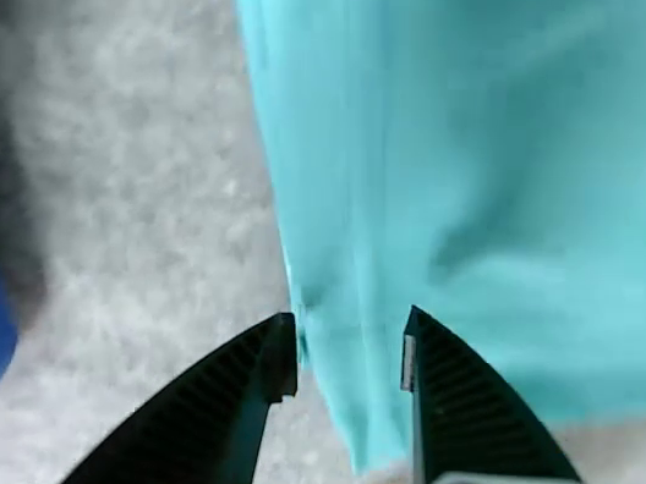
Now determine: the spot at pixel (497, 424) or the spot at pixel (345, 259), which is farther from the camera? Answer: The spot at pixel (345, 259).
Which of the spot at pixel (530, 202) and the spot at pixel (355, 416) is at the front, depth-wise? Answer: The spot at pixel (530, 202).
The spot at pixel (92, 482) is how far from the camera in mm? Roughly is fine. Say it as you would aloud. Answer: Eighty millimetres.
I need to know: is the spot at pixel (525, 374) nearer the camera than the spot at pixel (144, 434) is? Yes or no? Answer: No.
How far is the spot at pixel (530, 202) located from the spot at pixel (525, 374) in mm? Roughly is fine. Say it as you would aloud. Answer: Seventy-one millimetres.
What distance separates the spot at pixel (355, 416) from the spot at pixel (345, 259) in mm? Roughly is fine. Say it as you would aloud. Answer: Sixty-six millimetres.
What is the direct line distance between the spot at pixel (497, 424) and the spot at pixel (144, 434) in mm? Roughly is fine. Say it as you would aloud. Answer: Fifty-seven millimetres.
